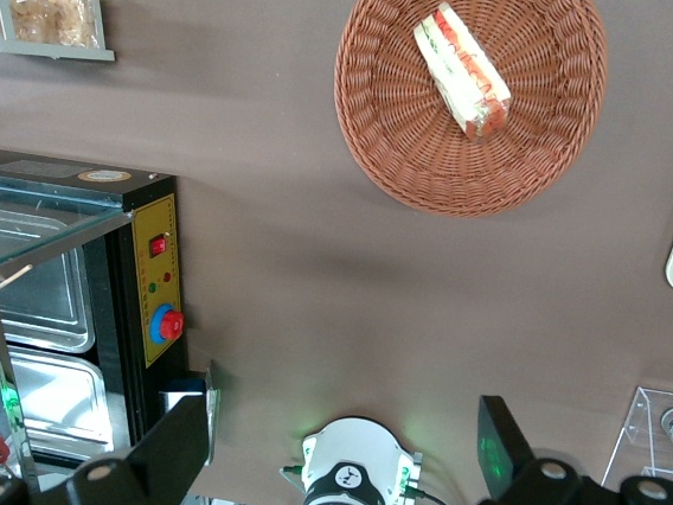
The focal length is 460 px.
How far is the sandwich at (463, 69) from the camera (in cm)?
44.4
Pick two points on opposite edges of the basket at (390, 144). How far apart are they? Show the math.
Physical size ~ 29.4 cm
Edge pixels: (334, 90), (604, 90)
Size in the image = 604 - 334 = 270 px
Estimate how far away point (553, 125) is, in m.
0.54
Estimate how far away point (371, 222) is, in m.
0.63
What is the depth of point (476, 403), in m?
0.72
